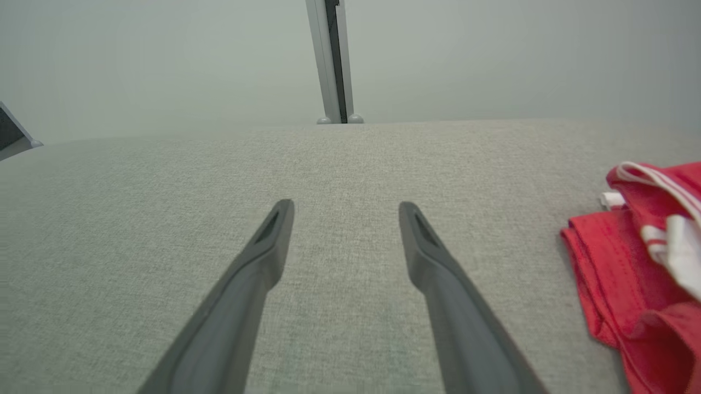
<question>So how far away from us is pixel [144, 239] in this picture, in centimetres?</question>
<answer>21.0</answer>
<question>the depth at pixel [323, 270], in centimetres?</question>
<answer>17.0</answer>
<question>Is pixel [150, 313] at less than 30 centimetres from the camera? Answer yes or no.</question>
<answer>Yes</answer>
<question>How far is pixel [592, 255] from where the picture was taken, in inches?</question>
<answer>5.5</answer>
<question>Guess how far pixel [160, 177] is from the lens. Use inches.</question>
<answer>11.2</answer>
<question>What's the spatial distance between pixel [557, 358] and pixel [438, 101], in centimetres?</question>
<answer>56.9</answer>
